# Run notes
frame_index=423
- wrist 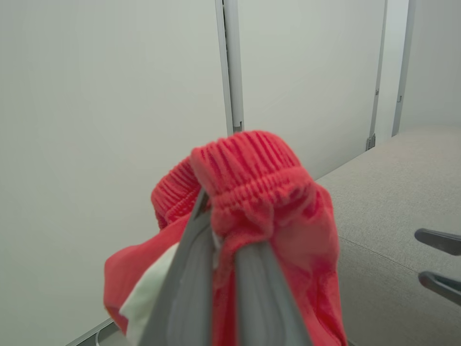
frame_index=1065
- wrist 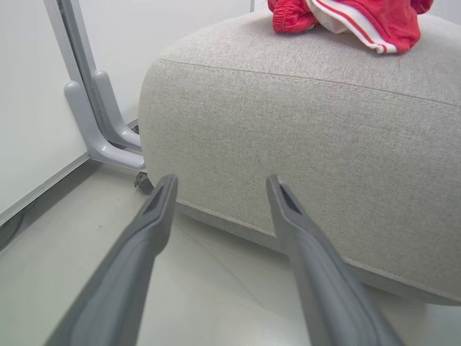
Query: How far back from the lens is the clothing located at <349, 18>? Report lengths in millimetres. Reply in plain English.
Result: 238 millimetres.
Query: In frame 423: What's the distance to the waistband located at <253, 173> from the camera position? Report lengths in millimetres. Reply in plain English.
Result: Somewhere near 81 millimetres.
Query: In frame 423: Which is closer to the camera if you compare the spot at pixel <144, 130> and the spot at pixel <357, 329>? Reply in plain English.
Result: Looks like the spot at pixel <357, 329>.
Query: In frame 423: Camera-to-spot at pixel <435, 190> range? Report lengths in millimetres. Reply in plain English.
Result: 533 millimetres, roughly.
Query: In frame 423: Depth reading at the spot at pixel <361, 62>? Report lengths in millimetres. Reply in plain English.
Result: I'd say 1175 millimetres.
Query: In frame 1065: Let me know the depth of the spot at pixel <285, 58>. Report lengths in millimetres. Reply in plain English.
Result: Depth: 256 millimetres.
